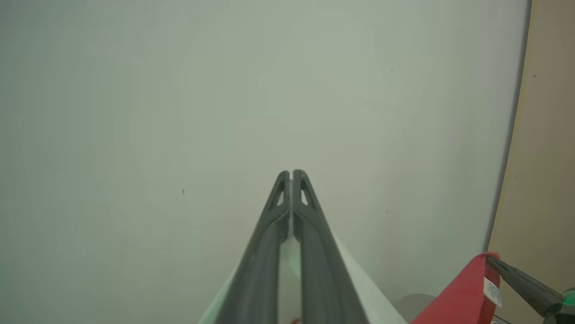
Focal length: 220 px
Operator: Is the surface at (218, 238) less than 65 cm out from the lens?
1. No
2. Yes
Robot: 2
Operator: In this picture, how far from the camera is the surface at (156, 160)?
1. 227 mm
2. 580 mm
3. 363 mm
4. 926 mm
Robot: 3
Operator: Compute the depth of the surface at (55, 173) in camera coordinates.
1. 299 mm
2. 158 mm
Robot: 1
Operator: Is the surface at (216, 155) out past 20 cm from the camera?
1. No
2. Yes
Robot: 2
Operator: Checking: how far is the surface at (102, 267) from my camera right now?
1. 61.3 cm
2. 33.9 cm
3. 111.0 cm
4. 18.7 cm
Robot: 2
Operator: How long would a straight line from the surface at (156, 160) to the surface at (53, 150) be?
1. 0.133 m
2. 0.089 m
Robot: 1
